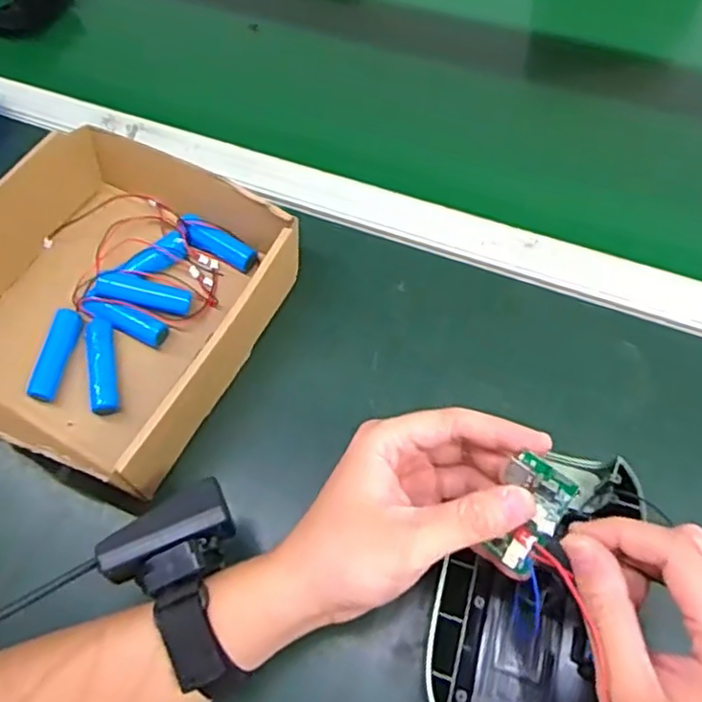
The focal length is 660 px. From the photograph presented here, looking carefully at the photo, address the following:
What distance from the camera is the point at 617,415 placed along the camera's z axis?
45.0 cm

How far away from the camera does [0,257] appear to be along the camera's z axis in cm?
47.9

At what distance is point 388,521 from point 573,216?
1.007 metres

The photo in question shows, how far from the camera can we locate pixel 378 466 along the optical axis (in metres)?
0.336

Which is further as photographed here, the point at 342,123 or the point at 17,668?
the point at 342,123

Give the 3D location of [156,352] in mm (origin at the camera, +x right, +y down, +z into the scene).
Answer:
(-139, 1, 466)

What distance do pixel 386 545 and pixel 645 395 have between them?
232mm

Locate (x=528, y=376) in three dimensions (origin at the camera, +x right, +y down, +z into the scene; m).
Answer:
(0.120, 0.016, 0.459)

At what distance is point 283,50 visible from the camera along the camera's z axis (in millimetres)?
1028

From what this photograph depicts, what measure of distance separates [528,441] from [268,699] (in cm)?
20.0

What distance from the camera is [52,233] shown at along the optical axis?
511 millimetres

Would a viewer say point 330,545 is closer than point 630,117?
Yes

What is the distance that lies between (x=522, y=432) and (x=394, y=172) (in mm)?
933

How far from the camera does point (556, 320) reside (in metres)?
0.470

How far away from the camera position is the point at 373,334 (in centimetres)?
47.1

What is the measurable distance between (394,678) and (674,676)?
0.512 ft

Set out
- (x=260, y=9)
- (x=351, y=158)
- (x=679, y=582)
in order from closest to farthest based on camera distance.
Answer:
1. (x=679, y=582)
2. (x=260, y=9)
3. (x=351, y=158)

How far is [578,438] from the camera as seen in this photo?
1.453 ft

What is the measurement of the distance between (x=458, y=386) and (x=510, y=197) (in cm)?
83.4

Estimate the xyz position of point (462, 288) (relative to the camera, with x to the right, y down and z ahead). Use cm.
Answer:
(8.1, -4.7, 48.4)

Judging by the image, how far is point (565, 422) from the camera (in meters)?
0.447

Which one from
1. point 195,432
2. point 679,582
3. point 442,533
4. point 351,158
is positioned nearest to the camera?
point 679,582

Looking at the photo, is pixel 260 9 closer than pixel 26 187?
No
